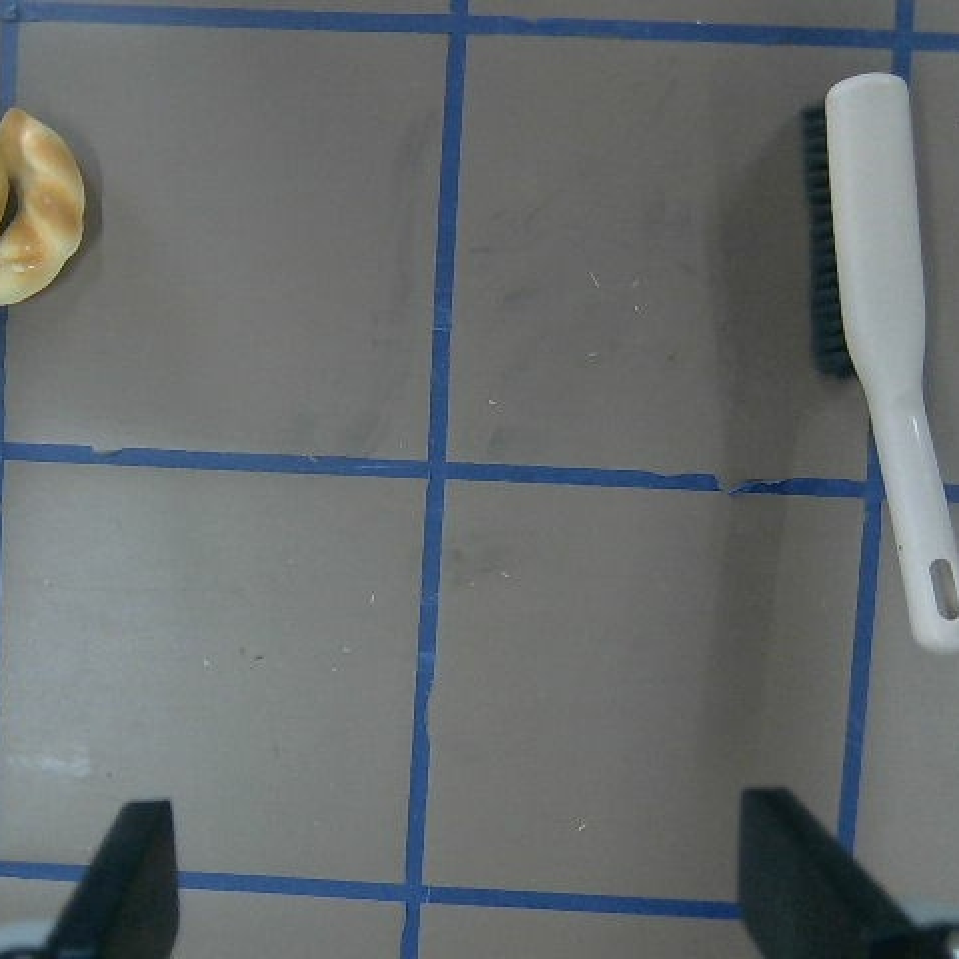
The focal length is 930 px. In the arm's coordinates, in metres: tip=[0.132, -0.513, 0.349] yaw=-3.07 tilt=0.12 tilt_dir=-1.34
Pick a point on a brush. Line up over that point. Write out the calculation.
Brush: pixel (860, 140)
Where the gripper would land: (422, 594)
Gap right in the picture: about 0.212 m
Gap up in the picture: about 0.219 m
Picture right, in the arm's axes = (cos(yaw), sin(yaw)) = (cos(-3.07), sin(-3.07)) = (-0.997, -0.072)
Picture up, in the arm's axes = (-sin(yaw), cos(yaw)) = (0.072, -0.997)
Move = gap right * picture right + gap up * picture up = 0.212 * (-0.997, -0.072) + 0.219 * (0.072, -0.997) = (-0.196, -0.234) m
Goal = tip + move = (0.132, -0.513) + (-0.196, -0.234) = (-0.064, -0.747) m
Length of the move = sqrt((-0.196)^2 + (-0.234)^2) = 0.305 m
Already lined up (within 0.02 m)? 0.305 >= 0.02, so no
